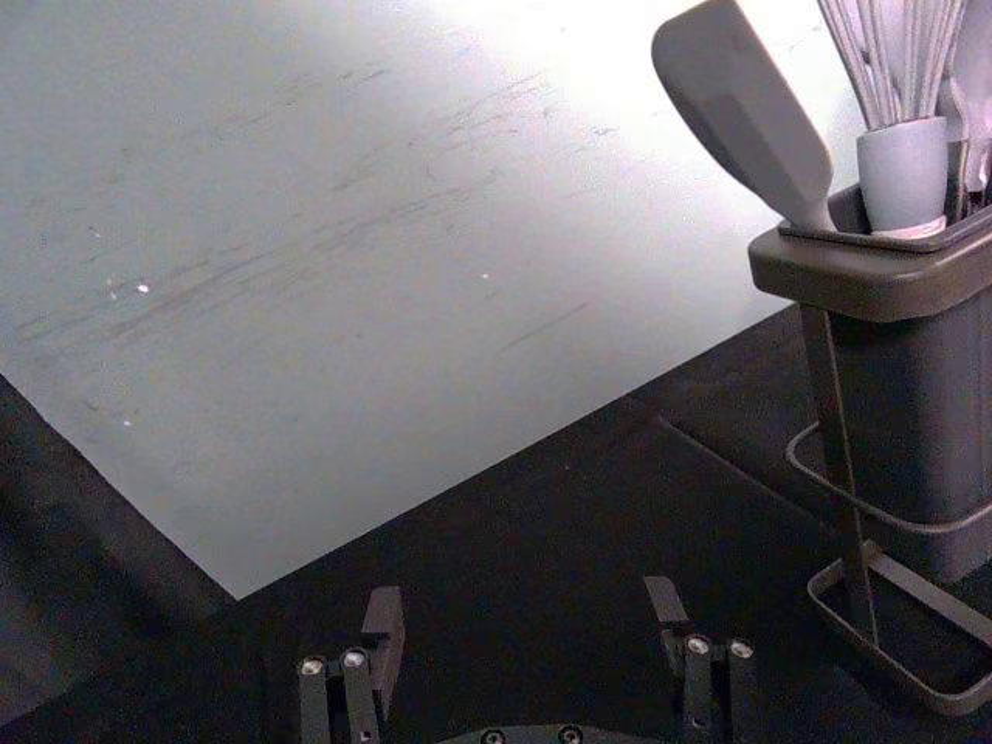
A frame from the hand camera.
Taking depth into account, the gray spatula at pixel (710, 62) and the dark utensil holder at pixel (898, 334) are 8.4 centimetres apart.
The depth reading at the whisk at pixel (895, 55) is 16.1 centimetres.
